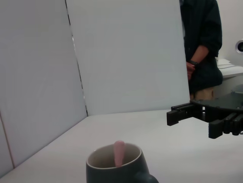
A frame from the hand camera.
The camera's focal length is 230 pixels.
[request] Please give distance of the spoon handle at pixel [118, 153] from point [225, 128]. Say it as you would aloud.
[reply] fourteen centimetres
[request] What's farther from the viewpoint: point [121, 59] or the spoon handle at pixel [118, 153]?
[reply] point [121, 59]
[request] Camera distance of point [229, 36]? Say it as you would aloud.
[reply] one hundred ninety-eight centimetres
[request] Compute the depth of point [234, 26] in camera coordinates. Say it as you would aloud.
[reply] one hundred ninety-four centimetres
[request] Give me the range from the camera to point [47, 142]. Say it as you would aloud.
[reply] sixty-eight centimetres
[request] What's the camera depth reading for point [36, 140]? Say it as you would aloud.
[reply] sixty-four centimetres
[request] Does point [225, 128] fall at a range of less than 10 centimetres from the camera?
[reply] no
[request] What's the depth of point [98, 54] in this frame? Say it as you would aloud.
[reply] eighty-two centimetres
